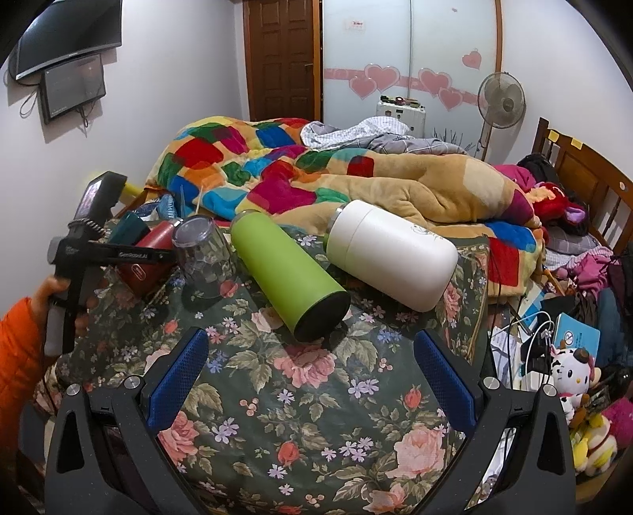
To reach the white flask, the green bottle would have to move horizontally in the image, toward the right.
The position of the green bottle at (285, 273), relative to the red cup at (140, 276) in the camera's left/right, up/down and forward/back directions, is 199 millimetres right, 7 millimetres up and 33 millimetres back.
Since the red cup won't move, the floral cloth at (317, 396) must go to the left in the image to meet it.
